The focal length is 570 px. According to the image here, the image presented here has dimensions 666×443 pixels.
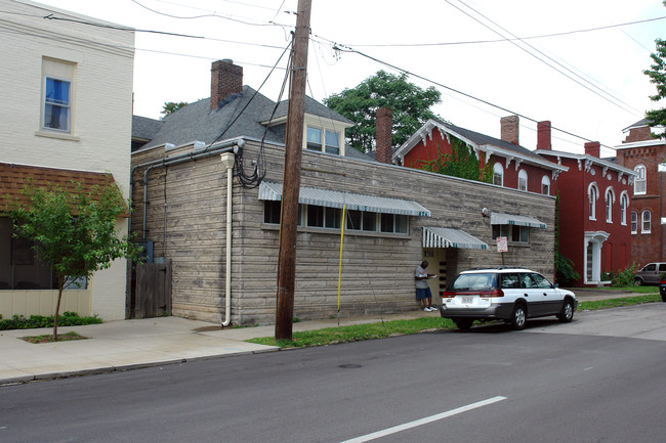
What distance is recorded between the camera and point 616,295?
28.8m

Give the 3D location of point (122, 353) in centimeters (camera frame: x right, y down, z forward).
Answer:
(-412, 258, 1114)

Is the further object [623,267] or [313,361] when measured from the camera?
[623,267]

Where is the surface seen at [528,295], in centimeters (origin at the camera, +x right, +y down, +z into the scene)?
(525, 199, 1534)

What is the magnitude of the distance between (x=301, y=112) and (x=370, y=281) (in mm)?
7533

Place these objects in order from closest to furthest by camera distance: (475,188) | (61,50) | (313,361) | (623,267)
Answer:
(313,361)
(61,50)
(475,188)
(623,267)

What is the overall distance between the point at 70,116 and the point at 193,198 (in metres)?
4.05

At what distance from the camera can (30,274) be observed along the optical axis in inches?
587

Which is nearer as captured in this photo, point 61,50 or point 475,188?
point 61,50

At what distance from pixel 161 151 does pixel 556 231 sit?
80.7 feet

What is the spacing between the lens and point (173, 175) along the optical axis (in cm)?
1761

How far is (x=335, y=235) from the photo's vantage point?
17.5 m

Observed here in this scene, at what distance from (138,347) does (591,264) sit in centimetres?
3157

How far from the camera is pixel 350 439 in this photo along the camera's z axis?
559 cm

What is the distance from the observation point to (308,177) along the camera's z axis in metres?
16.9

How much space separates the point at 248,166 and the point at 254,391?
843cm

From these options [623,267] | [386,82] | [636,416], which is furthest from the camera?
[386,82]

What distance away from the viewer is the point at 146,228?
18562 mm

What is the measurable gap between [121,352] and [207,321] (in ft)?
15.4

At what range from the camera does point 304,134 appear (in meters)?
23.0

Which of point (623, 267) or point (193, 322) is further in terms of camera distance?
point (623, 267)

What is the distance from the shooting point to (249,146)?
50.6 feet

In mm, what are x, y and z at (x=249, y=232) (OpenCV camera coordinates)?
(-2227, 301, 15203)
